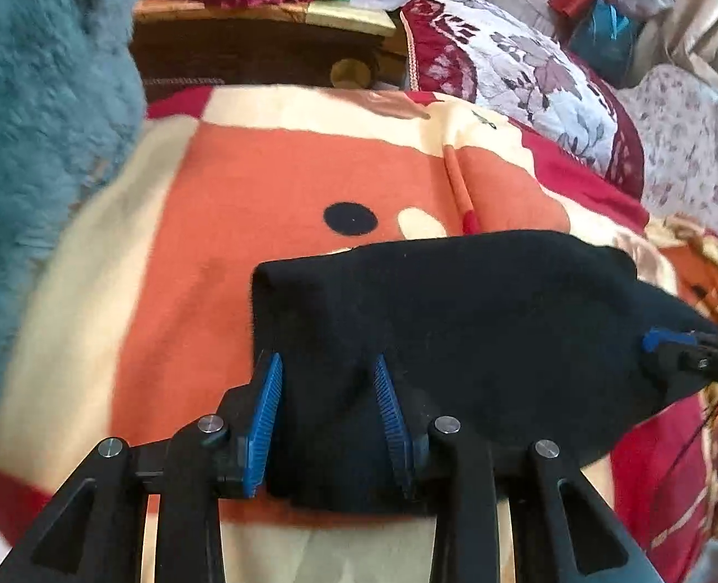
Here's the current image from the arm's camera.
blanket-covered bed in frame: YES
